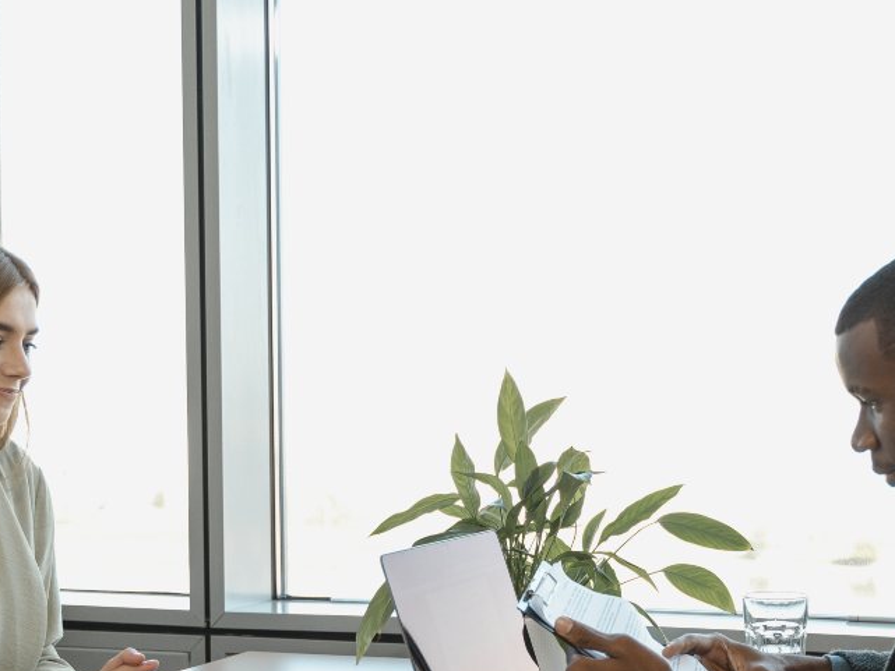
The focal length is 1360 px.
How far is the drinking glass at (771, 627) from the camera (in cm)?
192.2
